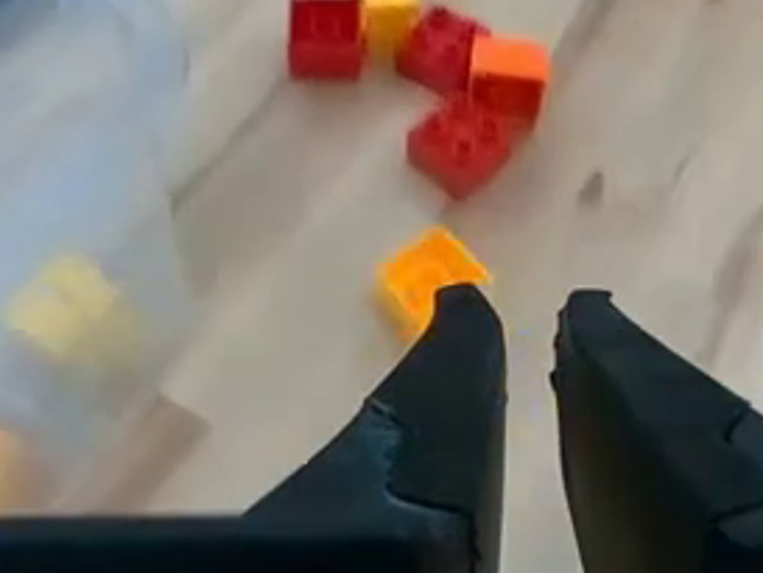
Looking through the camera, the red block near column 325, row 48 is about 0.389 metres away.
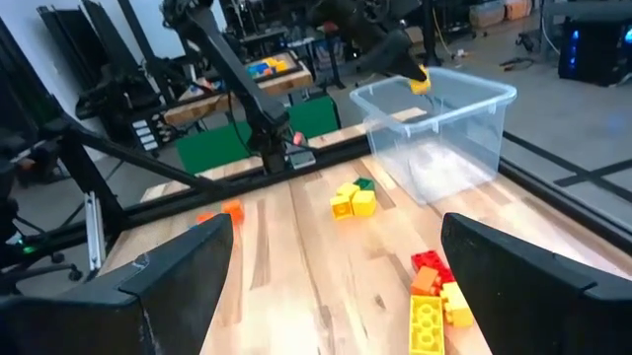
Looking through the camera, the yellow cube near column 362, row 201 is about 0.519 metres away.
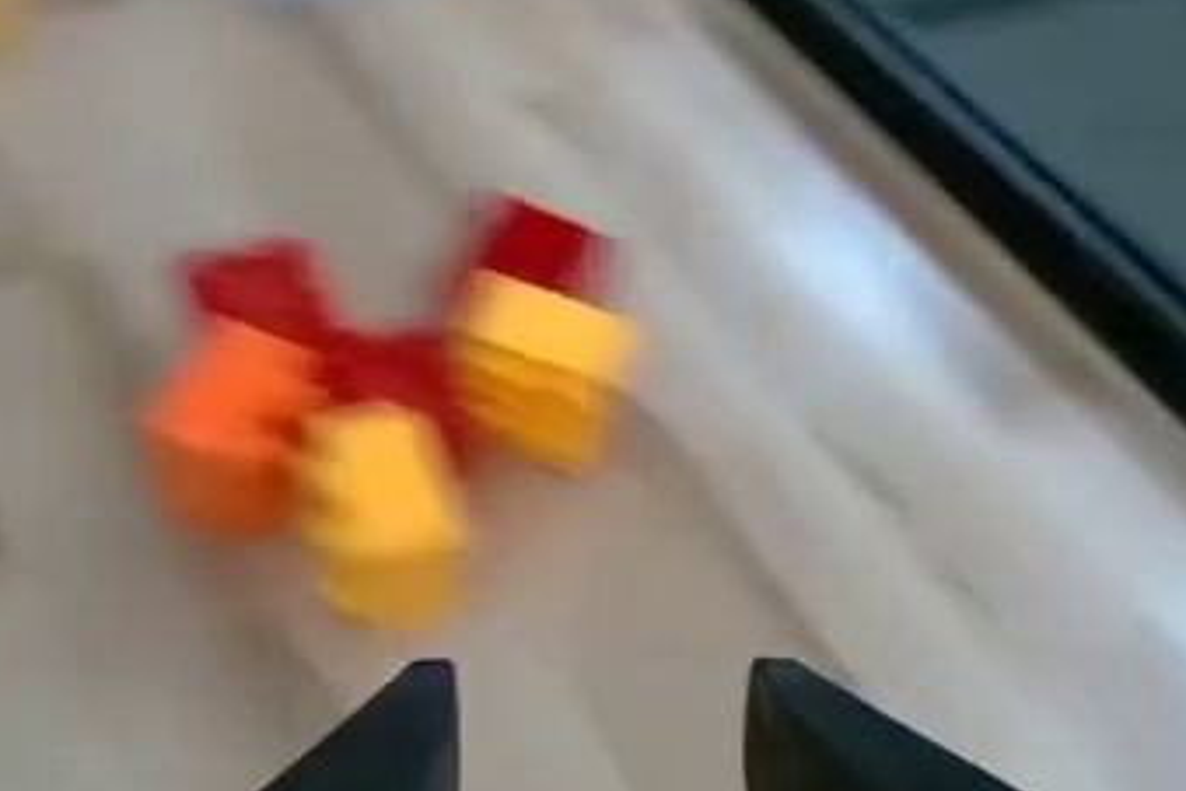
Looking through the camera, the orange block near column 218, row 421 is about 0.220 metres away.
